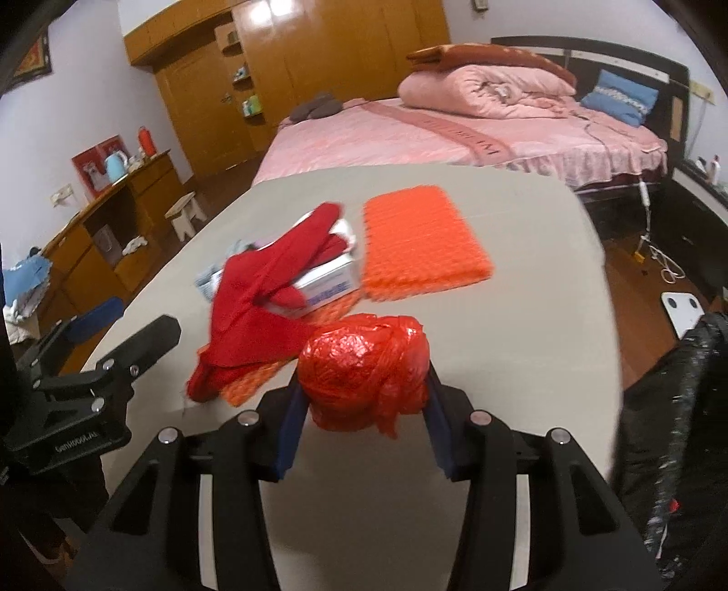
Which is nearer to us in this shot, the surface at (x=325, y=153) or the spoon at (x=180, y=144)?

Not in the image.

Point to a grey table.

(x=523, y=282)

